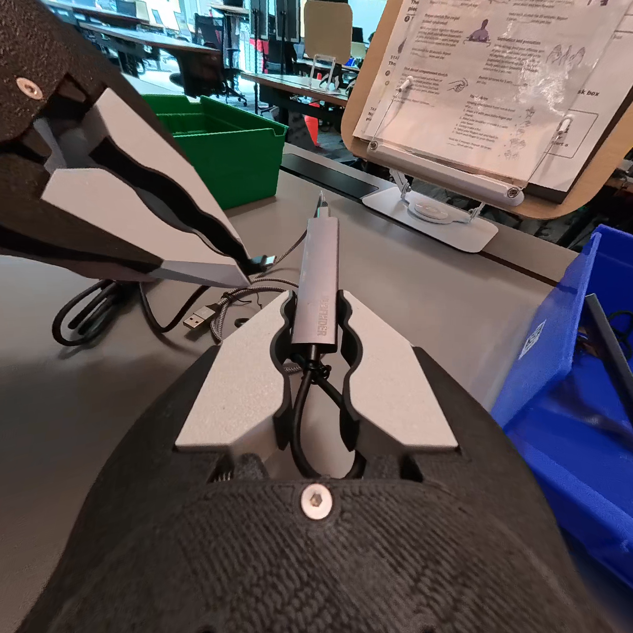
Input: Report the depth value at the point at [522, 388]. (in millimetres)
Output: The point at [522, 388] sits about 162 millimetres away.
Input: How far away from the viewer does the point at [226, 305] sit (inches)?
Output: Depth: 10.1 inches.
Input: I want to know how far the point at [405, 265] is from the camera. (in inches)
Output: Roughly 14.3 inches from the viewpoint.
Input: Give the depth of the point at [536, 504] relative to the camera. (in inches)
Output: 2.1 inches from the camera.
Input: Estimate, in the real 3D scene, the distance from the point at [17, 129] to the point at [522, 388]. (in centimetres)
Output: The distance is about 25.3 centimetres.
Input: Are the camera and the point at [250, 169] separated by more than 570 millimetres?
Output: no
